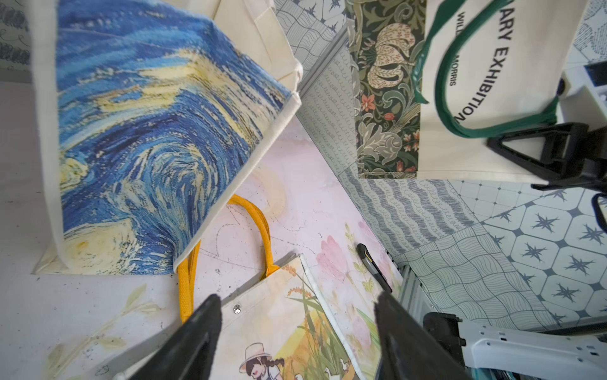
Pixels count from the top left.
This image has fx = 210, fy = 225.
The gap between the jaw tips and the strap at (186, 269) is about 26 cm.
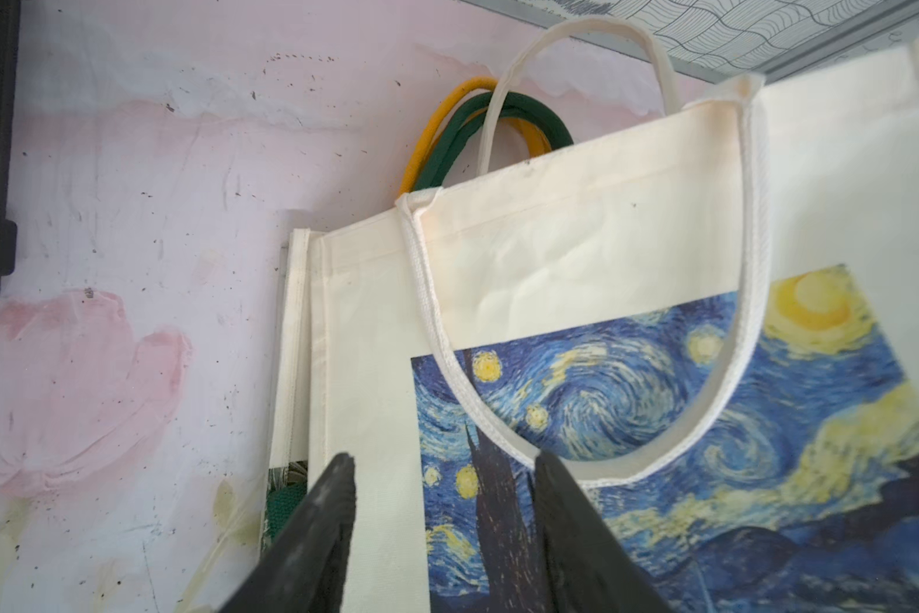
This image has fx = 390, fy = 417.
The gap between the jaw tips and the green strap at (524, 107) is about 34 cm.
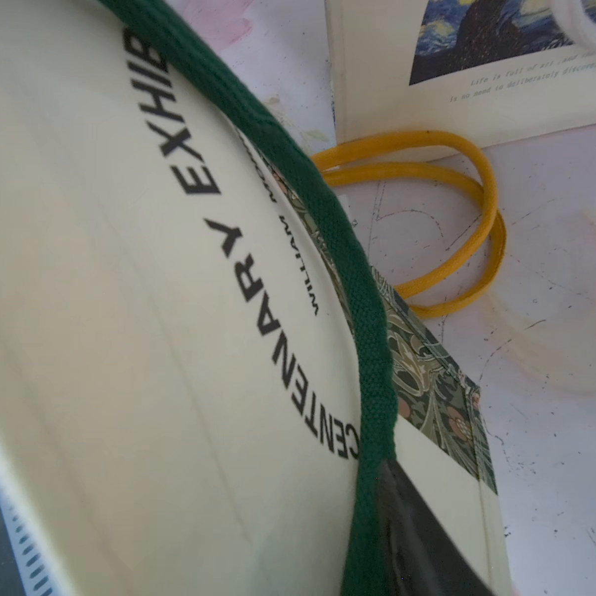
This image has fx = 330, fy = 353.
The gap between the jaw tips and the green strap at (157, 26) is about 12 cm.
